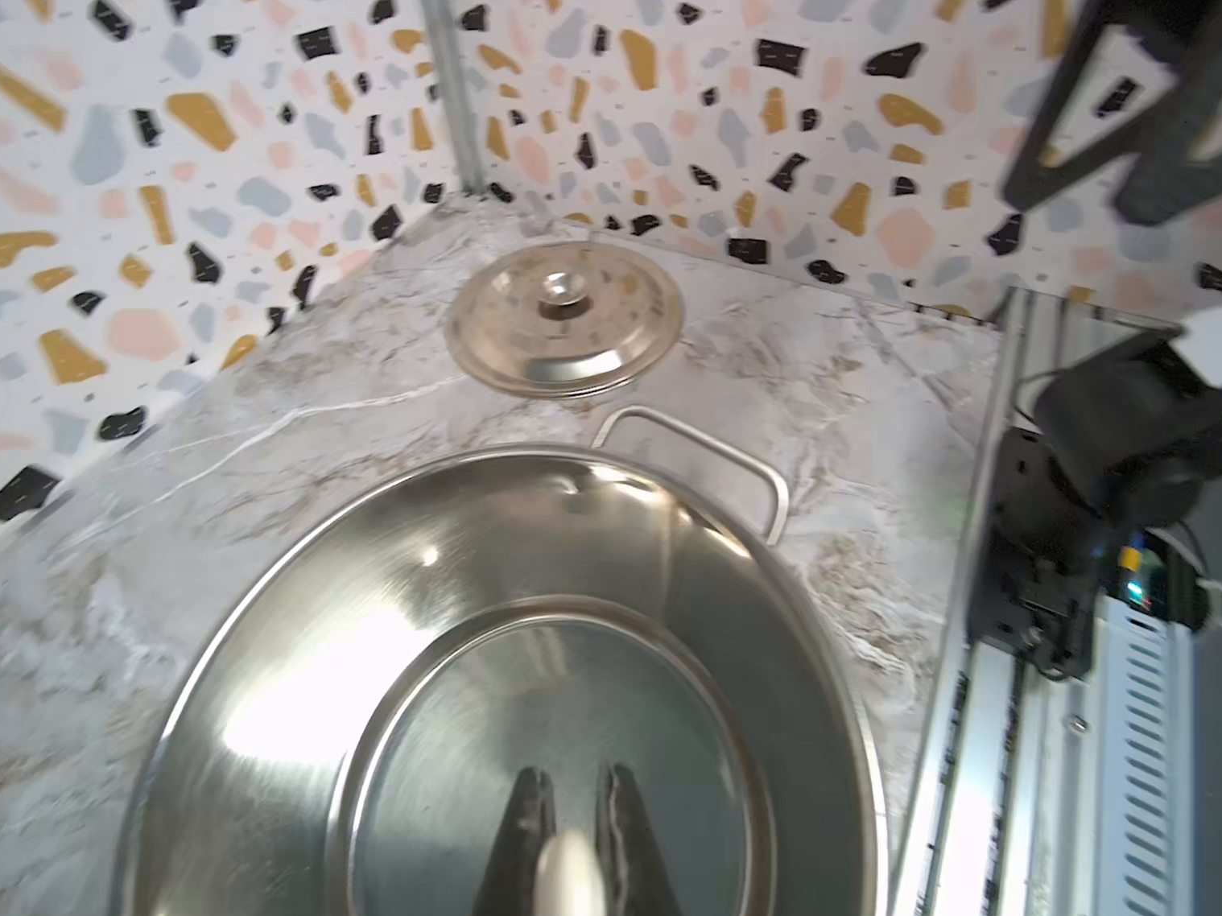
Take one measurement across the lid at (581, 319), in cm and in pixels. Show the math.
Real size ≈ 25.3 cm
Edge pixels: (449, 319), (681, 319)
Size in the image = 681 - 449 = 232 px
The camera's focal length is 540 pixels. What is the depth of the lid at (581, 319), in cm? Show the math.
Depth = focal length × real size / size in the image = 540 × 25.3 / 232 = 58.9 cm
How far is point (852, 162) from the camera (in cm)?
57.6
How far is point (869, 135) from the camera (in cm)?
55.3
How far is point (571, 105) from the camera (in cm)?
67.9
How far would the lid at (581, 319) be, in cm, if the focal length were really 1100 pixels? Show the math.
Depth = focal length × real size / size in the image = 1100 × 25.3 / 232 = 120.0 cm
